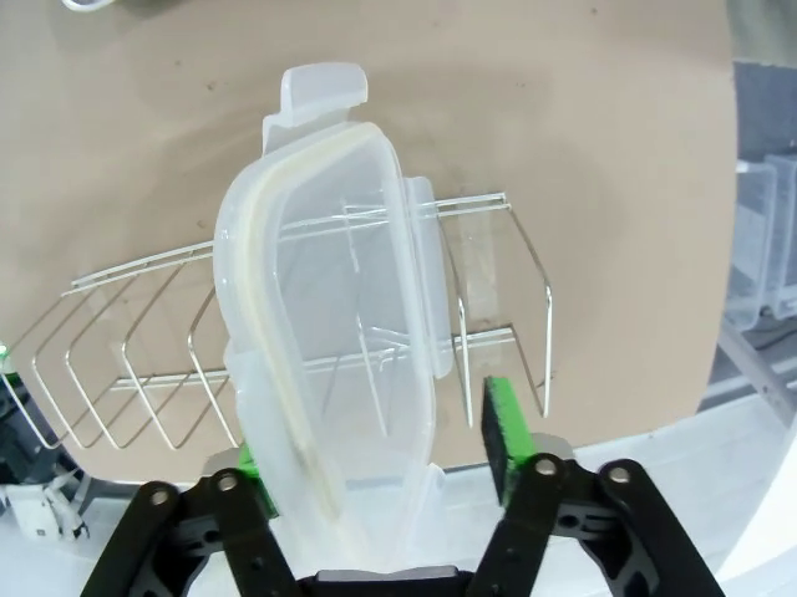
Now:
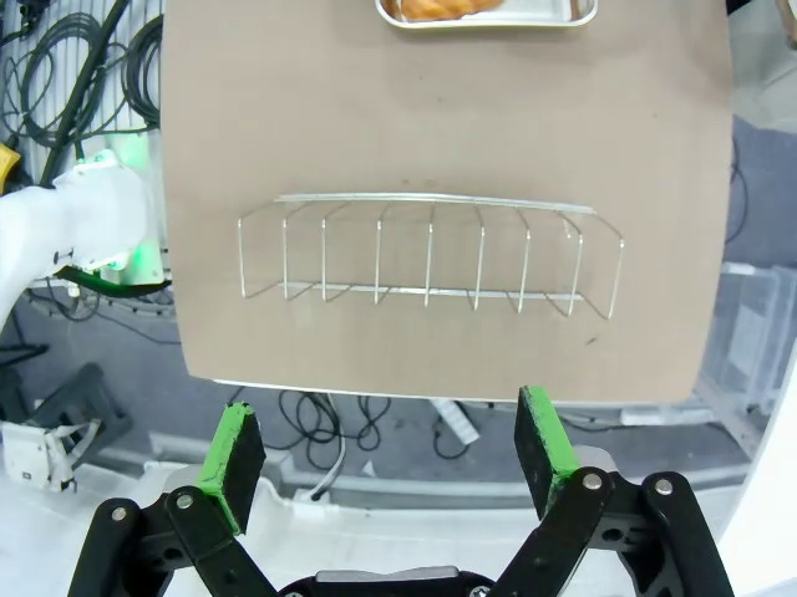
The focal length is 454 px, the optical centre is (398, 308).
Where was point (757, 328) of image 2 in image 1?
[759, 228]
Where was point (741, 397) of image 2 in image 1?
[749, 302]
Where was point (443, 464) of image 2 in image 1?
hidden
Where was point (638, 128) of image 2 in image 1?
[566, 38]
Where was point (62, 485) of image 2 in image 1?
[75, 533]
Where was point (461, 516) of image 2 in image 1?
[472, 476]
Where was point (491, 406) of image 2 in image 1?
hidden
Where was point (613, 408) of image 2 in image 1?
hidden
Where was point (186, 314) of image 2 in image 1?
[54, 422]
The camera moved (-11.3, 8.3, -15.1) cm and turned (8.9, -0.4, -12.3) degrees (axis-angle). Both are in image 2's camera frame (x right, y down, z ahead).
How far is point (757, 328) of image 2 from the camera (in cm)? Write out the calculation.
Same point in image 1: (759, 228)
Lens distortion: too large to triangulate
Depth ≈ 115.9 cm
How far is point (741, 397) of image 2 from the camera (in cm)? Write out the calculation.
Same point in image 1: (749, 302)
Lens distortion: too large to triangulate
Depth ≈ 123.6 cm
